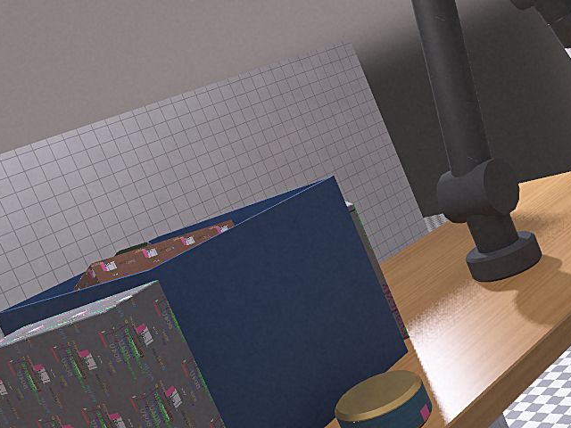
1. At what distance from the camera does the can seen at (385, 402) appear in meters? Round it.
0.61 metres
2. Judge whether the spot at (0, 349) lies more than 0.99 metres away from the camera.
no
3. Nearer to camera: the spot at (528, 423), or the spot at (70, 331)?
the spot at (70, 331)
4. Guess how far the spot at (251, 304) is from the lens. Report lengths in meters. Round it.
0.68 metres
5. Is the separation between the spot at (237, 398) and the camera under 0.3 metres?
no
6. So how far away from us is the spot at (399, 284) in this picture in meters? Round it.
1.10 metres
